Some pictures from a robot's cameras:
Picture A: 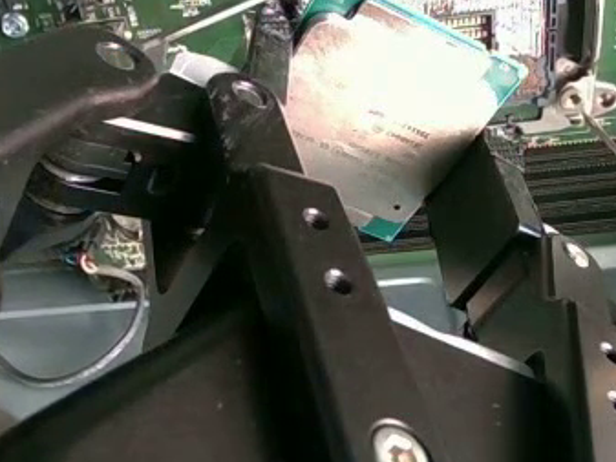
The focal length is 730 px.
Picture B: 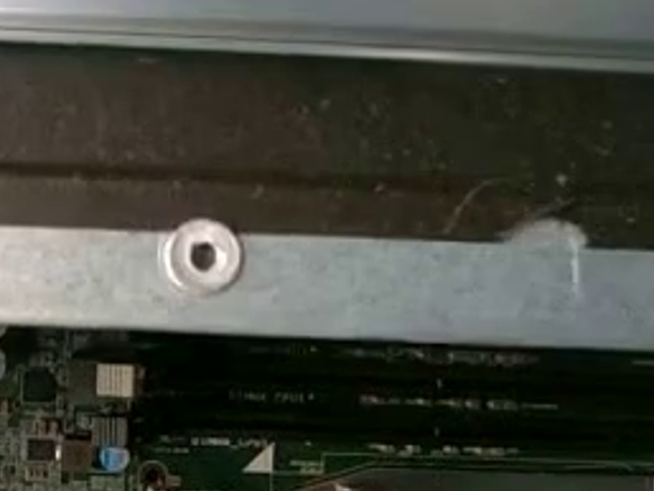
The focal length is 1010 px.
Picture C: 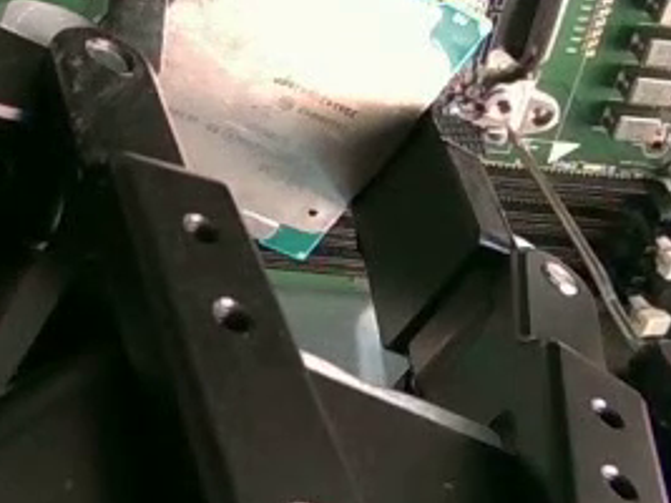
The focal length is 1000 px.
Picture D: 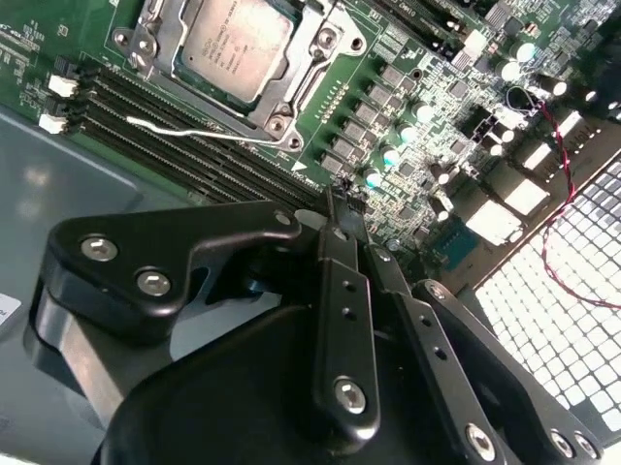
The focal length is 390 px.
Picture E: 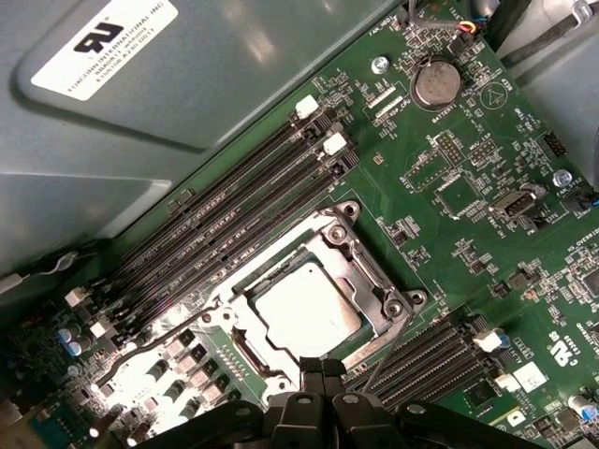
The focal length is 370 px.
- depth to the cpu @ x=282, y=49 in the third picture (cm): 13.8
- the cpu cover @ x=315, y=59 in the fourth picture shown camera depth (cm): 17.7
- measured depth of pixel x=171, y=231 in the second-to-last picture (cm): 8.7
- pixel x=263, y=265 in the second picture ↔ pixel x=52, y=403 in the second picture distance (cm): 15.4
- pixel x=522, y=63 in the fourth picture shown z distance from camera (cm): 17.6
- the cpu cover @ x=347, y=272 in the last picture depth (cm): 18.0
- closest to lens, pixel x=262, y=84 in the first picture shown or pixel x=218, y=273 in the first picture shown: pixel x=218, y=273 in the first picture shown
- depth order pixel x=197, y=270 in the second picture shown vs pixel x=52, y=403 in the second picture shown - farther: pixel x=52, y=403 in the second picture shown
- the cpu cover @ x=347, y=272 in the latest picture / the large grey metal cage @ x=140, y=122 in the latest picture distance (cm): 11.2
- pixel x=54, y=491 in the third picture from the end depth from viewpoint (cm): 6.8
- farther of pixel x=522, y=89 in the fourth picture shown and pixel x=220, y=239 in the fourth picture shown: pixel x=522, y=89 in the fourth picture shown
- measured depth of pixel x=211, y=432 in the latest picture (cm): 9.2
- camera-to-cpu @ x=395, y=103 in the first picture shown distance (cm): 13.9
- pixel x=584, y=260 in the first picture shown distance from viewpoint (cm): 12.0
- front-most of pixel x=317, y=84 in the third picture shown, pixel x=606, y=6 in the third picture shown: pixel x=317, y=84 in the third picture shown
